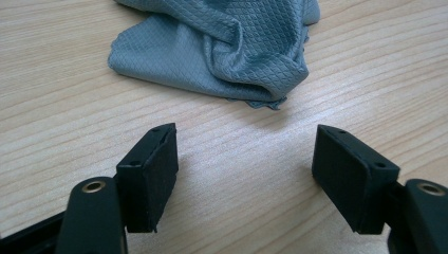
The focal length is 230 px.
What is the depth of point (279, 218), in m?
0.095
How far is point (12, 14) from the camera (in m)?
0.162
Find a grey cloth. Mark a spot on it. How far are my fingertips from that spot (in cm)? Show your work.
Where the fingertips would meet: at (243, 142), depth ~ 11.4 cm
Grey cloth: at (213, 48), depth ~ 12.9 cm
Forward = object depth - fingertip depth = 12.9 - 11.4 = 1.5 cm
Right of the fingertips ~ -1.5 cm
Down from the fingertips ~ -5.2 cm
Straight-line distance = sqrt(forward**2 + right**2 + down**2) = sqrt(1.5**2 + (-1.5)**2 + (-5.2)**2) = 5.6 cm
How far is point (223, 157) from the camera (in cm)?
10.9
